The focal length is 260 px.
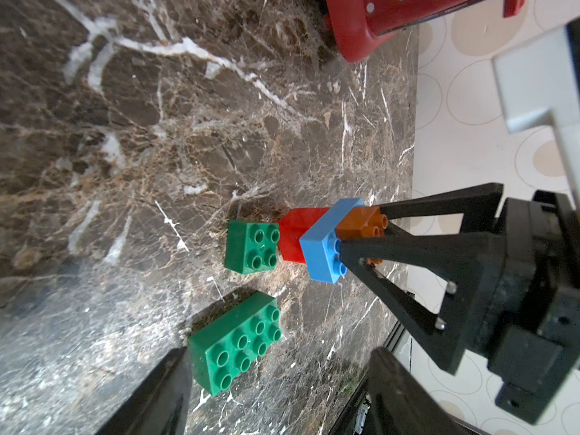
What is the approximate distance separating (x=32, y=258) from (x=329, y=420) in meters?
0.370

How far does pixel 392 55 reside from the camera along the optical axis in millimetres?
385

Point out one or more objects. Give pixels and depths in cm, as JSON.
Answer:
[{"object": "dark green square brick", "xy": [252, 247], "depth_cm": 17.4}]

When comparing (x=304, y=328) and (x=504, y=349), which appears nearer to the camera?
(x=504, y=349)

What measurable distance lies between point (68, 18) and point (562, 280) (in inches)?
8.46

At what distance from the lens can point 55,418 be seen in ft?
0.371

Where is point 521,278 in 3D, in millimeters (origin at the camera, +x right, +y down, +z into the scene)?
(90, 22, 108)

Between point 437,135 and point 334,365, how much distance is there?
46.6 centimetres

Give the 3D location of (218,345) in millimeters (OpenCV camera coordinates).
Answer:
(-44, 73, 160)

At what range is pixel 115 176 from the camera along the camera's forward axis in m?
0.122

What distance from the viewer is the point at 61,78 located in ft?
0.335

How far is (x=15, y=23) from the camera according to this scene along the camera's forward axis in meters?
0.090

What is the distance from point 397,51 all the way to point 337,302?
354mm

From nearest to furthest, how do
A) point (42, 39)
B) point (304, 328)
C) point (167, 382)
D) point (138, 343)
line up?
point (167, 382)
point (42, 39)
point (138, 343)
point (304, 328)

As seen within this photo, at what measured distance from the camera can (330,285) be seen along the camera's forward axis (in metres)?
0.308

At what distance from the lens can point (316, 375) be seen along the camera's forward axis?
1.000 ft

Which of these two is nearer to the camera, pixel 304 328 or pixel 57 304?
pixel 57 304

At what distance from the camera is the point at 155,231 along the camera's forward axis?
0.140m
